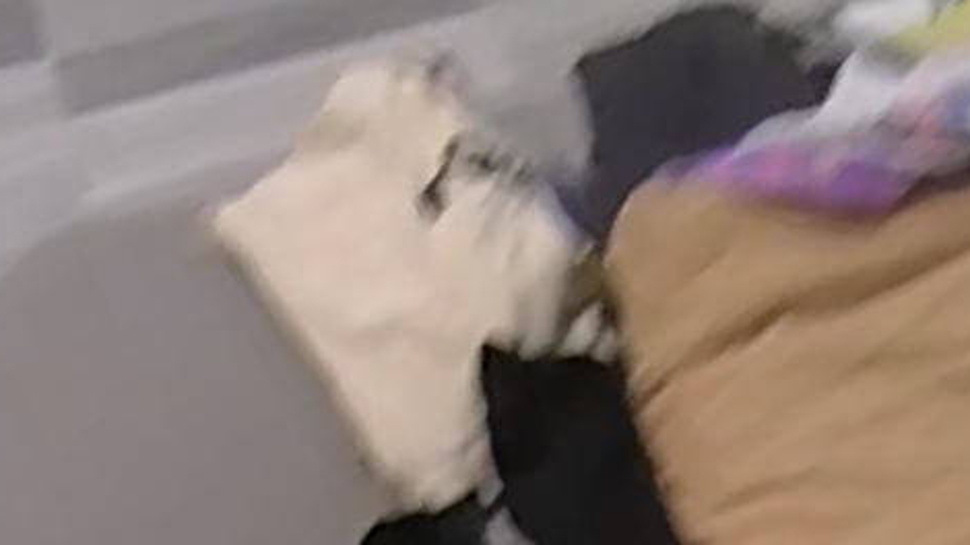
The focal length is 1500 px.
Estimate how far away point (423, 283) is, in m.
0.717
